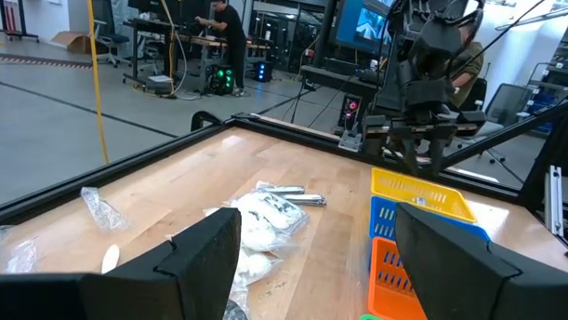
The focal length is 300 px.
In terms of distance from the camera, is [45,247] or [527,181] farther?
[527,181]

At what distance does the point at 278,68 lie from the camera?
4.30 m

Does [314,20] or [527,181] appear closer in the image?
[527,181]

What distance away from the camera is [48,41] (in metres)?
4.39

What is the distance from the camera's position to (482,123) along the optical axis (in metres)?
0.44

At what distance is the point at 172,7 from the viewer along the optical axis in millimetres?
3236

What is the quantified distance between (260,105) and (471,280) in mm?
3723

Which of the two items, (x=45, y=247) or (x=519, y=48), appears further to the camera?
(x=519, y=48)

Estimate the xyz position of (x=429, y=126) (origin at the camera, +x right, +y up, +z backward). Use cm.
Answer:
(22.6, 5.1, -46.1)

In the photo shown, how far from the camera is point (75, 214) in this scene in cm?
37.2

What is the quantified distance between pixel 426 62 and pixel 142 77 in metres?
3.77

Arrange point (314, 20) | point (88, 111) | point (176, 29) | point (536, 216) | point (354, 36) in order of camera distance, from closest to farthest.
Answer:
point (536, 216) < point (354, 36) < point (88, 111) < point (176, 29) < point (314, 20)

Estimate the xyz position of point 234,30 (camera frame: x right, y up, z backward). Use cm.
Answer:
(-56.8, 149.7, -347.5)

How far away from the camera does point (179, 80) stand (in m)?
3.78

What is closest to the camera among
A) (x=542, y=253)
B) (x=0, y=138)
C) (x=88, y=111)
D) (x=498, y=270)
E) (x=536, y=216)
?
(x=498, y=270)

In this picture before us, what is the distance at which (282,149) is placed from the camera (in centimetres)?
75.2

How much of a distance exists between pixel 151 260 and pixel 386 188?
543 mm

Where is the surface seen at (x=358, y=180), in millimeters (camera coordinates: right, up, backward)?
(162, -46, -651)

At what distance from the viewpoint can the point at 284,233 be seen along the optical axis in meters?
0.42

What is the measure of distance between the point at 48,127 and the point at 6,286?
2.79 meters

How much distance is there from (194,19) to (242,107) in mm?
1104

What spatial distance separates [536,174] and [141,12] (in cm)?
388.8

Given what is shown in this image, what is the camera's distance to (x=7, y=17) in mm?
4156
